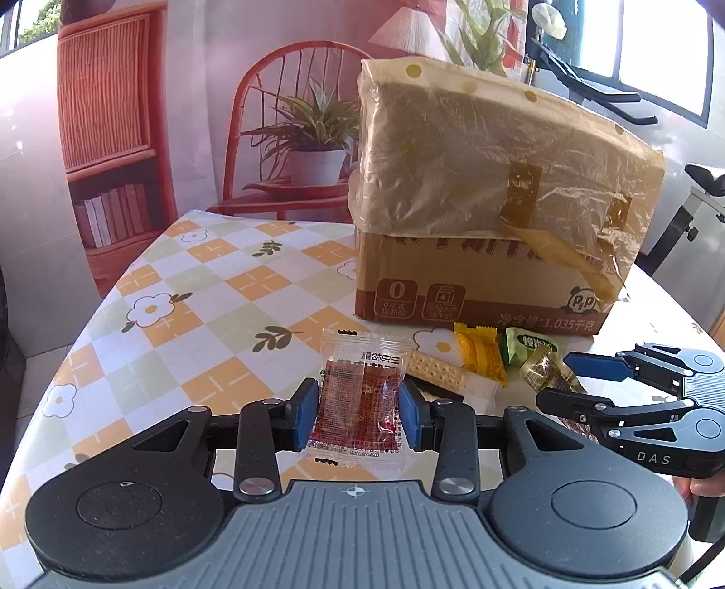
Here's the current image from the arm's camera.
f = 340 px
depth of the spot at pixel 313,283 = 39.4 centimetres
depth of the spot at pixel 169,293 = 35.5 centimetres
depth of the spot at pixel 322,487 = 6.1 centimetres
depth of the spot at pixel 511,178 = 24.0 centimetres
